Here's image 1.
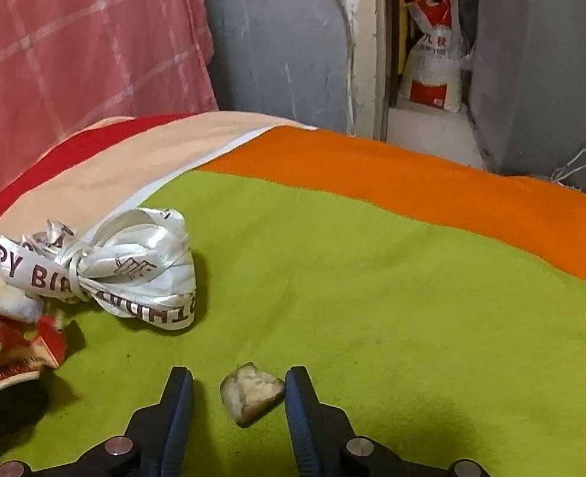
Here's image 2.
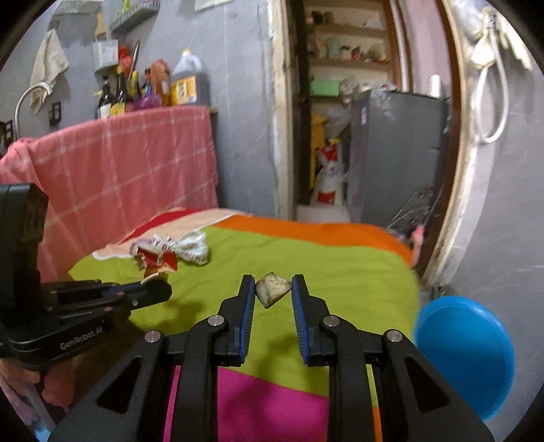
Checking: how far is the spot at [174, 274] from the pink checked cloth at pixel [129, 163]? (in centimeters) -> roughly 26.9 centimetres
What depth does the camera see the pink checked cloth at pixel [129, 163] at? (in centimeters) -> roughly 34.9 centimetres
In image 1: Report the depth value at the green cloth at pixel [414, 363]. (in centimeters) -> roughly 11.4 centimetres
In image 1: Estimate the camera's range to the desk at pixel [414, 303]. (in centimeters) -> roughly 13.0 centimetres
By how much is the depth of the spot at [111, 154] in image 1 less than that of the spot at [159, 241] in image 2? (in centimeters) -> 5.8 centimetres
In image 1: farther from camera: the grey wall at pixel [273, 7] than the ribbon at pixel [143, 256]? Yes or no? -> yes
